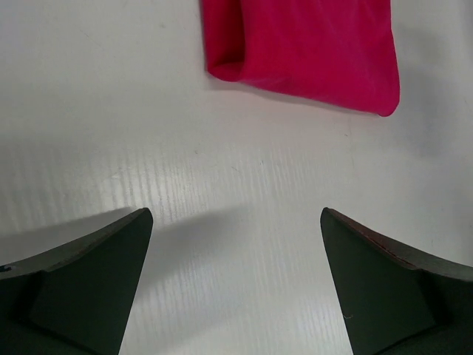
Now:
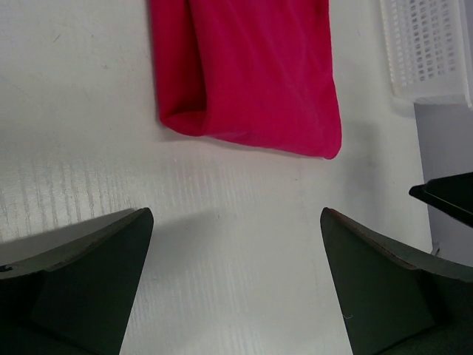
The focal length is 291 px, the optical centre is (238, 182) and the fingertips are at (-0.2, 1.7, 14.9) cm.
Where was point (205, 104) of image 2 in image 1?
[244, 53]
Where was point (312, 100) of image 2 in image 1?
[363, 54]
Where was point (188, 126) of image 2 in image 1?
[229, 73]
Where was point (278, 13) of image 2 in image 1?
out of view
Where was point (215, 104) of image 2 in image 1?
[252, 51]
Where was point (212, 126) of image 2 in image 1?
[248, 72]
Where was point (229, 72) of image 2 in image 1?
[267, 22]
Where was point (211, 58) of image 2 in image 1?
[251, 10]
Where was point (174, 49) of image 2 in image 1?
[220, 8]
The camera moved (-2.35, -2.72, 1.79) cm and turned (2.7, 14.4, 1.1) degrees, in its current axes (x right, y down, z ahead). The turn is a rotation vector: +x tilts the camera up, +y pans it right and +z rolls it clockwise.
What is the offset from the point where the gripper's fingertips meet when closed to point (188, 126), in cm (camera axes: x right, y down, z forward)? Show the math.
Match in image 1: (229, 73)
Lens distortion: small
Without the rotation = (229, 73) rotated by (-2.7, -14.4, -1.1) degrees = (152, 85)
Shift in y = 85 - 126 = -41 px
Pixels from centre = 85 - 182 = -97 px
Depth = (focal length × move down - pixels from centre × move ahead) / shift = (291 × (-2.72) - (-97) × 1.79) / (-41) = (-791.52 - (-173.63)) / (-41) = -617.89 / (-41) = 15.1 cm
Right of the camera = (x - centre x) × depth / focal length = (188 - 238) × 15.1 / 291 = -2.6 cm
Down from the camera = (y - centre y) × depth / focal length = (126 - 182) × 15.1 / 291 = -2.9 cm
Offset = (right, down, depth) - fingertips = (-2.6, -2.9, 15.1) - (-0.2, 1.7, 14.9) = (-2.4, -4.6, 0.2) cm
Would the fingertips close on that exact spot? no
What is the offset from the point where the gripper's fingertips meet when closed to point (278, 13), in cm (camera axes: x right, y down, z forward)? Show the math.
Match in image 1: out of view, so can't triangulate
Depth ≈ 22.3 cm
Right of the camera = (x - centre x) × depth / focal length = (278 - 238) × 22.3 / 291 = 3.1 cm
Down from the camera = (y - centre y) × depth / focal length = (13 - 182) × 22.3 / 291 = -13.0 cm
Offset = (right, down, depth) - fingertips = (3.1, -13.0, 22.3) - (-0.2, 1.7, 14.9) = (3.3, -14.7, 7.4) cm
Would the fingertips close on that exact spot? no
